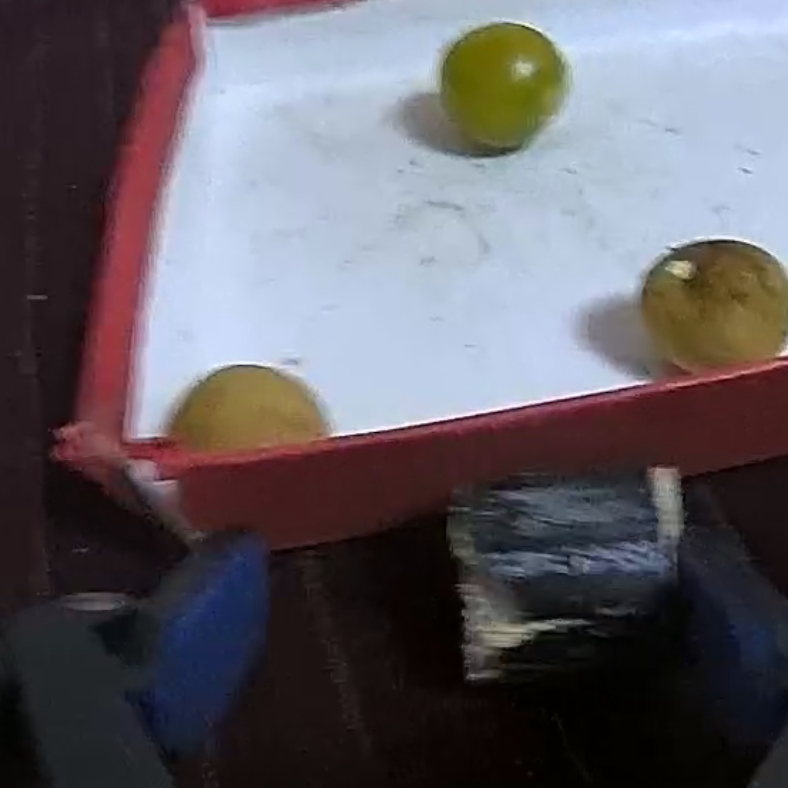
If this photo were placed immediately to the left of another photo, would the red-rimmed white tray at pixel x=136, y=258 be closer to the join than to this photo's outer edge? no
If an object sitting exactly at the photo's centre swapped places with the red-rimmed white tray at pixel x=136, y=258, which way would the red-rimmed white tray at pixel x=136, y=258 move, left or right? right
